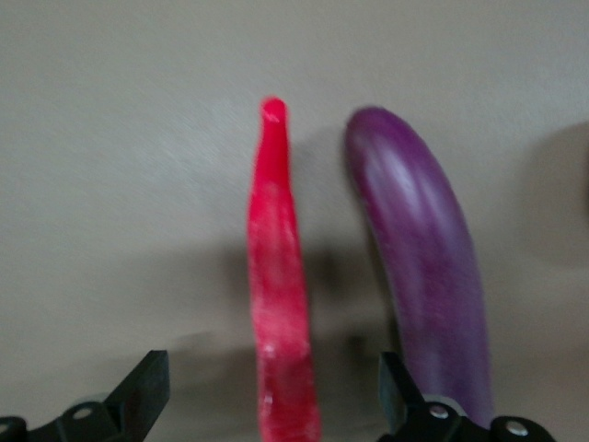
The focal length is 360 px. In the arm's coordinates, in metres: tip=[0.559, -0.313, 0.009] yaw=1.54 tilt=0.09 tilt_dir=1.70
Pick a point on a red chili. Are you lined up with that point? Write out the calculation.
Red chili: at (287, 398)
Spot straight below the gripper: (274, 359)
Offset right in the image ~ 0.004 m
Offset up in the image ~ -0.016 m
Image right, in the arm's axes = (cos(yaw), sin(yaw)) = (cos(1.54), sin(1.54)) = (0.031, 1.000)
Image up, in the arm's axes = (-sin(yaw), cos(yaw)) = (-1.000, 0.031)
Move = offset right * image right + offset up * image up = 0.004 * (0.031, 1.000) + (-0.016) * (-1.000, 0.031) = (0.016, 0.004) m
Target = tip + move = (0.559, -0.313) + (0.016, 0.004) = (0.575, -0.309) m
Distance to move = sqrt(0.016**2 + 0.004**2) = 0.016 m
Lined up (within 0.02 m)? 0.016 < 0.02, so yes
